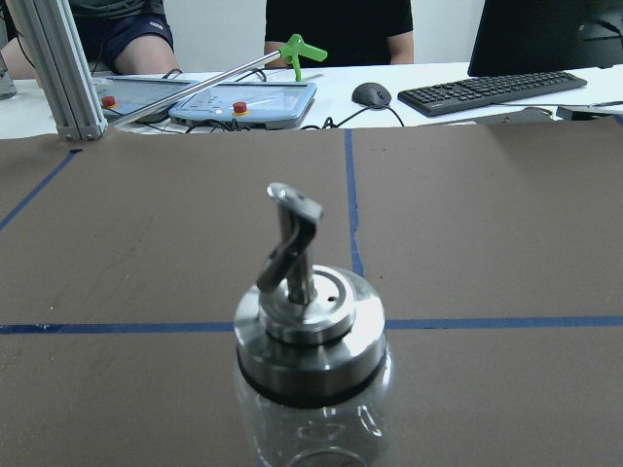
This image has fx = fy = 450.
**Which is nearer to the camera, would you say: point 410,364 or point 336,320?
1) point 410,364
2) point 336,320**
2)

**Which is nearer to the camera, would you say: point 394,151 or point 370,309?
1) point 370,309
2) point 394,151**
1)

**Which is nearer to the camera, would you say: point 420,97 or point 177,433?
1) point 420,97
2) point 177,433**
2)

